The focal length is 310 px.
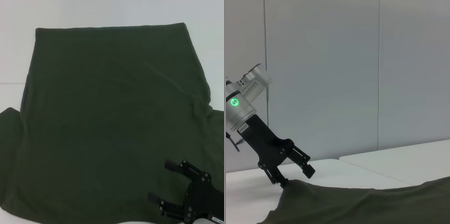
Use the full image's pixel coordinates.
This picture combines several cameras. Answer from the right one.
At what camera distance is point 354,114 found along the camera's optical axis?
1.005m

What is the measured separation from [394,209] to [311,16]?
1.951ft

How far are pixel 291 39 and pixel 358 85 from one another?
0.271 meters

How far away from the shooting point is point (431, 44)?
3.817 feet

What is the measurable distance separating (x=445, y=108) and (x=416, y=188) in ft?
2.235

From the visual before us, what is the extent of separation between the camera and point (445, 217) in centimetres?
50.0

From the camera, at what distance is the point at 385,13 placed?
103.5 cm

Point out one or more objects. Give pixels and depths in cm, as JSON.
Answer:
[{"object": "cloth", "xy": [410, 202], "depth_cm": 56.4}, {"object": "pale wall", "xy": [368, 63], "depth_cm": 101.8}]

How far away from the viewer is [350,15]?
37.86 inches

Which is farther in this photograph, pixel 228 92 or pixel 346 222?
pixel 228 92

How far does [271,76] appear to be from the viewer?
0.838 meters

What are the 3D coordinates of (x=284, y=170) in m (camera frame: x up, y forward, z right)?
(-0.153, 0.809, -0.139)

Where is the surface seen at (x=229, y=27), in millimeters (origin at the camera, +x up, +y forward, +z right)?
(209, 770, -269)

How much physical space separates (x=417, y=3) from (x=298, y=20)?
18.63 inches

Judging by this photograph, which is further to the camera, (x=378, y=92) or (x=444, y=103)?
(x=444, y=103)

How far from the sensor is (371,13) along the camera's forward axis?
1.004 m

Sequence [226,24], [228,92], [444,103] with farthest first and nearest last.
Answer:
[444,103] → [226,24] → [228,92]

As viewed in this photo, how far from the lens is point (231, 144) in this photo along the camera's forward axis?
79.2cm
